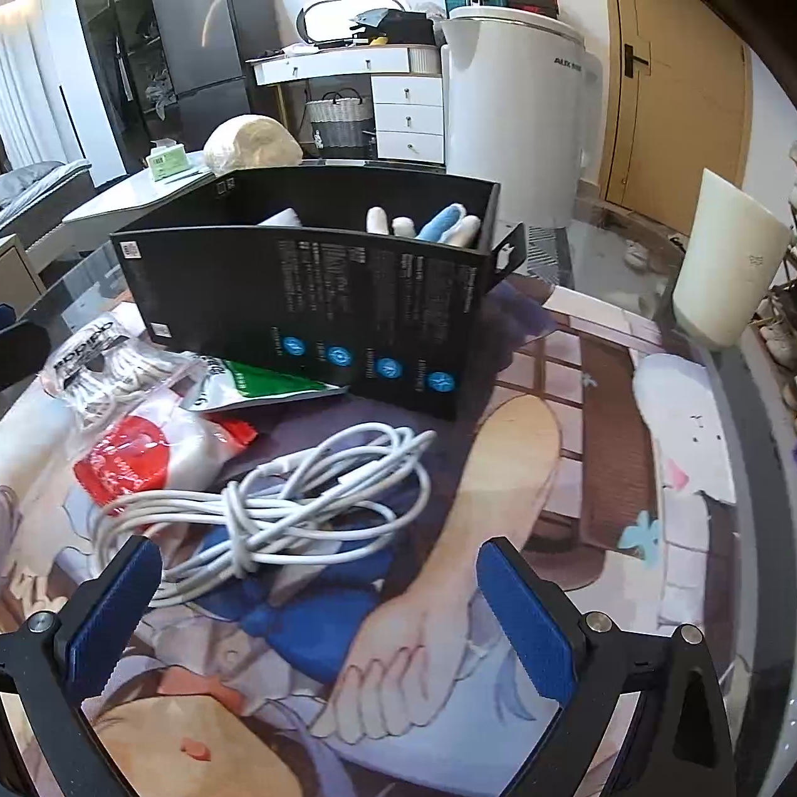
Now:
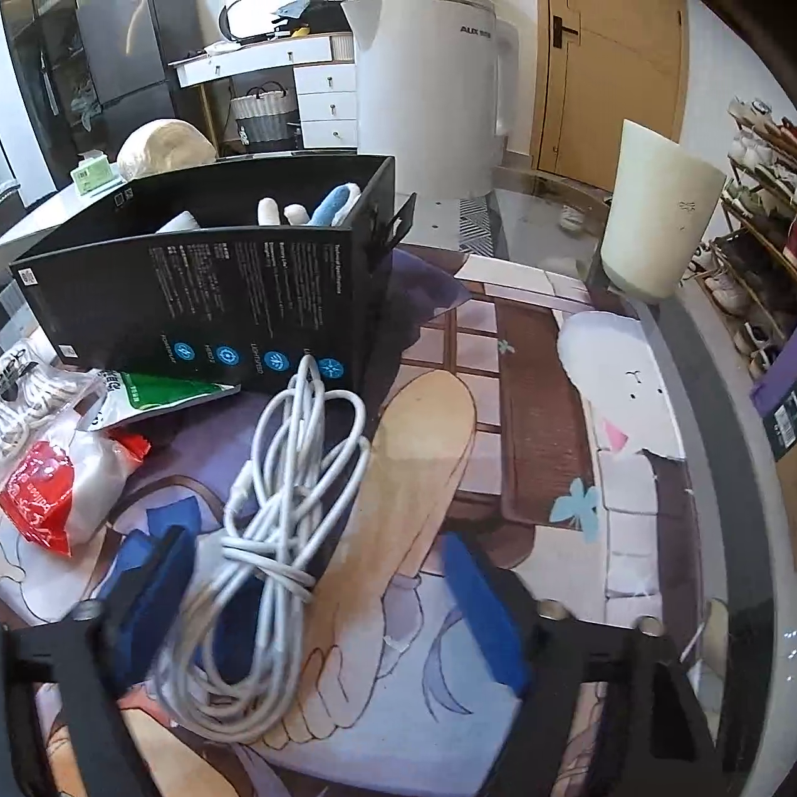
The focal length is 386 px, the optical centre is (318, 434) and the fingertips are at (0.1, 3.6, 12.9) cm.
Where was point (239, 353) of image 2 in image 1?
[352, 356]
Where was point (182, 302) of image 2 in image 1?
[304, 298]
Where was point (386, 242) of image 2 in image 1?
[498, 268]
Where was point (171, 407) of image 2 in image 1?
[280, 398]
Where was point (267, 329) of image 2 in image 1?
[387, 336]
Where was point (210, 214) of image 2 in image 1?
[314, 215]
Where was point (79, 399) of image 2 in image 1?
[175, 379]
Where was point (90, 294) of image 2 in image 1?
[200, 275]
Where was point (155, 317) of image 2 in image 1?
[268, 308]
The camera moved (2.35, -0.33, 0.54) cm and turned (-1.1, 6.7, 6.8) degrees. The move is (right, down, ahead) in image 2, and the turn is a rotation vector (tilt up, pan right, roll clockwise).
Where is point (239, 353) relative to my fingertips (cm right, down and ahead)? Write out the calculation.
Match in image 1: (352, 356)
Lens distortion: small
Without the rotation = (352, 356) rotated by (1.1, -6.7, -6.8) degrees = (297, 348)
Shift in x = 297 - 239 = 58 px
Pixels from centre = 297 - 318 = -21 px
Depth = (focal length · move right - pixels from centre · move ahead) / shift = (386 · 2.35 - (-21) · 0.54) / 58 = (907.1 - (-11.34)) / 58 = 918.44 / 58 = 15.8 cm
Right of the camera = (x - centre x) · depth / focal length = (239 - 318) · 15.8 / 386 = -3.2 cm
Down from the camera = (y - centre y) · depth / focal length = (353 - 434) · 15.8 / 386 = -3.3 cm
From the fingertips = (right, down, depth) - fingertips = (-3.2, -3.3, 15.8) - (0.1, 3.6, 12.9) = (-3.3, -6.9, 2.9) cm
Would closing now pinch that exact spot? no
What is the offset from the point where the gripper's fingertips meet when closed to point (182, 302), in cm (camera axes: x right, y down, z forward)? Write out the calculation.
Match in image 1: (304, 298)
Lens distortion: too large to triangulate
Estimated depth ≈ 13.6 cm
Right of the camera ≈ -5.2 cm
Down from the camera ≈ -5.1 cm
From the fingertips = (right, down, depth) - fingertips = (-5.2, -5.1, 13.6) - (0.1, 3.6, 12.9) = (-5.3, -8.7, 0.7) cm
Would closing now pinch that exact spot? no
